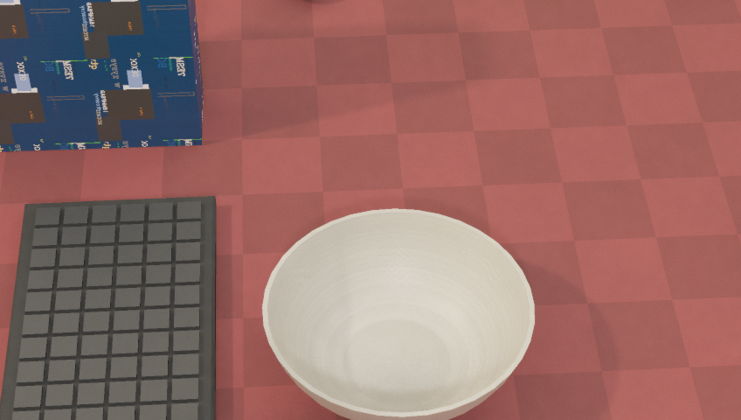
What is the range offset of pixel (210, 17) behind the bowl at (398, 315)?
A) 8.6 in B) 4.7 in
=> A
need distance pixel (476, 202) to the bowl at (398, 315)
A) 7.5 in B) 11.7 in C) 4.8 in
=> C
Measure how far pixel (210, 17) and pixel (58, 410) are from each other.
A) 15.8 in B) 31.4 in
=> A
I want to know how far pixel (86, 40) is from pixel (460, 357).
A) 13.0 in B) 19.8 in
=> A
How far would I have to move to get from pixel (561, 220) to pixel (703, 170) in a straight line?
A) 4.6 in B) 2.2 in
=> A
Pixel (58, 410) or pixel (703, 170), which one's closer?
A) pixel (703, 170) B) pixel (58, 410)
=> B
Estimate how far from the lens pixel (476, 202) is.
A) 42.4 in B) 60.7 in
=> A
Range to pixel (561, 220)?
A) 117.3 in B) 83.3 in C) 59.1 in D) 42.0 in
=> D
